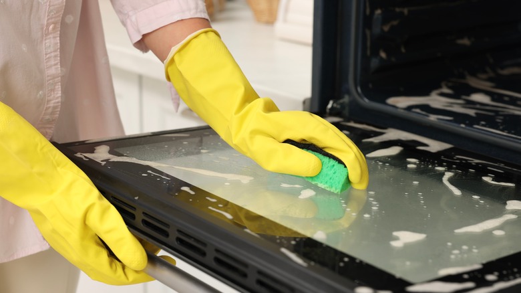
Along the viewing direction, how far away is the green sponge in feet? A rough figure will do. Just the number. 4
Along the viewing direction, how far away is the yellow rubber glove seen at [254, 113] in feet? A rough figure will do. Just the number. 4
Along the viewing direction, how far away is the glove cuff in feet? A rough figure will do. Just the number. 4
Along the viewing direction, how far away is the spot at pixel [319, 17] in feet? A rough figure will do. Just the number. 5
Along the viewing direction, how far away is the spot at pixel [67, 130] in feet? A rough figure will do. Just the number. 5
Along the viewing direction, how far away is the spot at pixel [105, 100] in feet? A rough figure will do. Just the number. 5
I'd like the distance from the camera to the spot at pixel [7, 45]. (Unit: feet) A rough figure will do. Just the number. 4
